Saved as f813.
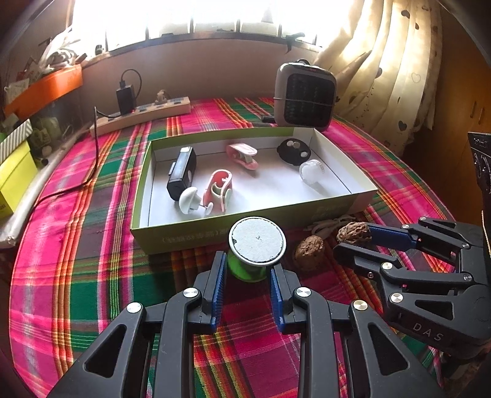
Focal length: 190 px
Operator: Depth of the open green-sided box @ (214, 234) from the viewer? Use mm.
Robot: 143
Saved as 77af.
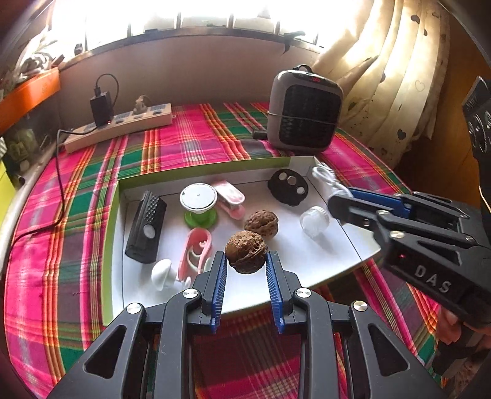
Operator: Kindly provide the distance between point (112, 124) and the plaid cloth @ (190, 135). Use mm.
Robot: 178
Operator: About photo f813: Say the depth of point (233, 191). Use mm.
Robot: 202
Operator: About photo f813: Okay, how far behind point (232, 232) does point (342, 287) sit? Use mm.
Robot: 26
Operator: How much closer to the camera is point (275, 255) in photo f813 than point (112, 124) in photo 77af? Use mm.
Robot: 182
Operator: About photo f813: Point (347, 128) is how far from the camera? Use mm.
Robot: 408
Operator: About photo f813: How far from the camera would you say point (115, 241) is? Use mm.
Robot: 149
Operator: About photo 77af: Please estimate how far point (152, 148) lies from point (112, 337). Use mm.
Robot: 286
